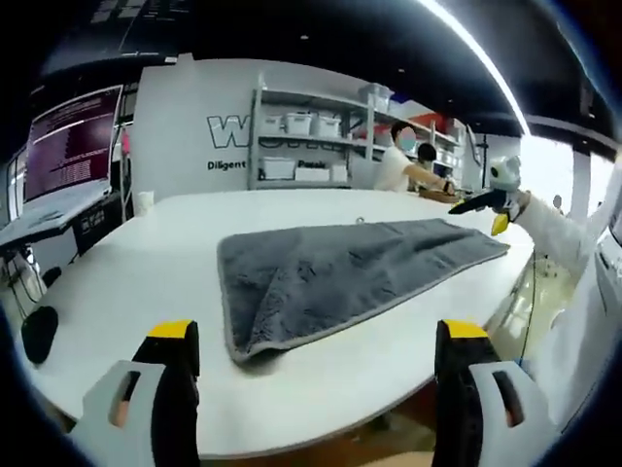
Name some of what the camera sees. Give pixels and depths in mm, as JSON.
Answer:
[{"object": "grey towel", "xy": [340, 277], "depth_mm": 270}]

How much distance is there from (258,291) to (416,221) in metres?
0.561

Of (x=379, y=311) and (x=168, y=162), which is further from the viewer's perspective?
(x=168, y=162)

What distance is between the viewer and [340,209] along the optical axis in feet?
2.384

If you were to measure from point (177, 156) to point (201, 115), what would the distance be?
630 mm

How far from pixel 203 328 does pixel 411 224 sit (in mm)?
575

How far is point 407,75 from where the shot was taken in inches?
98.64

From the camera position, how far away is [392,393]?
0.369ft

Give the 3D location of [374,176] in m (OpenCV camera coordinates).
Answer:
(0.596, -0.565, 1.950)

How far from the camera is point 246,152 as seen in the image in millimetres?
2551

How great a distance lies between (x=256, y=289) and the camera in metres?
0.235

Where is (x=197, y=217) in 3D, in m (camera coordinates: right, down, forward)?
(-0.362, -0.049, 0.563)

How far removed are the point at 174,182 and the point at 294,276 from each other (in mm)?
2760

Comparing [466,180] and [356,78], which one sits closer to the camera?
[356,78]

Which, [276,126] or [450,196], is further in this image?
[276,126]

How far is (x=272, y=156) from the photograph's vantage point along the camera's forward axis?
2737mm

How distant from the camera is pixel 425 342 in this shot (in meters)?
0.161

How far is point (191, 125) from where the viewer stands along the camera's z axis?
2.084 meters
